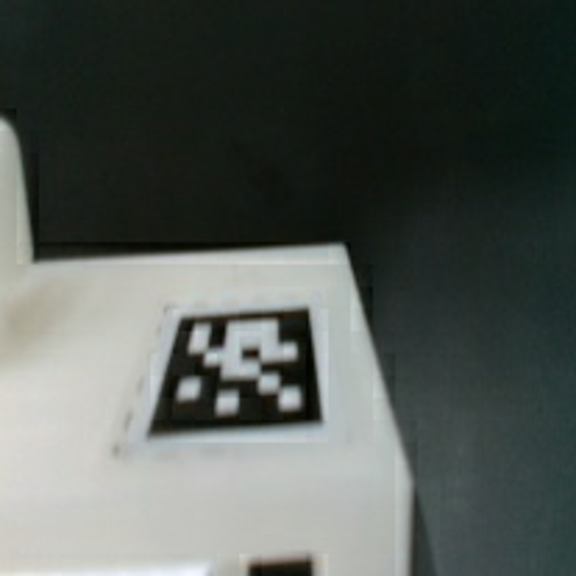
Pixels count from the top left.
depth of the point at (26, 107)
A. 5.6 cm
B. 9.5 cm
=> B
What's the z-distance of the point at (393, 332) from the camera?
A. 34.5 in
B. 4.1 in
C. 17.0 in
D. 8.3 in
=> B
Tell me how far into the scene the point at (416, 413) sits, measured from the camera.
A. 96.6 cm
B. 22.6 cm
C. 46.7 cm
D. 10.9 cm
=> D
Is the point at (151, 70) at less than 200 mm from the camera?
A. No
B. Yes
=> B
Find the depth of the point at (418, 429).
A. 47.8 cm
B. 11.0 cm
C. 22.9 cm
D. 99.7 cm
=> B
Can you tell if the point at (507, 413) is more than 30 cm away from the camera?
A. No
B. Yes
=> A
